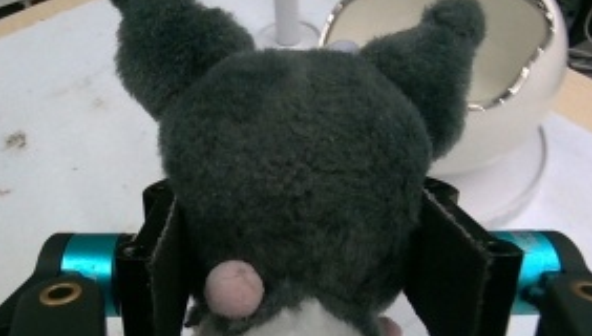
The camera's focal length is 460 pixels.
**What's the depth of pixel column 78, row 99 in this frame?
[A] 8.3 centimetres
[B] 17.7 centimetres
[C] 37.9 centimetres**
[C] 37.9 centimetres

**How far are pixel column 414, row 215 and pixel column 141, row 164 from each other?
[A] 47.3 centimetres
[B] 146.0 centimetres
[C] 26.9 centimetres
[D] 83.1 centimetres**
[C] 26.9 centimetres

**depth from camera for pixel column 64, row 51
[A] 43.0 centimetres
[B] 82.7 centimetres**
[A] 43.0 centimetres

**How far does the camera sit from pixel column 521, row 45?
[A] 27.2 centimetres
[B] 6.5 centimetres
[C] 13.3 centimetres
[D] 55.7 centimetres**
[A] 27.2 centimetres

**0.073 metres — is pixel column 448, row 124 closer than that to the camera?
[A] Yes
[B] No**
[B] No

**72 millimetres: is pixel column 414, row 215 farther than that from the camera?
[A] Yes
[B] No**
[A] Yes

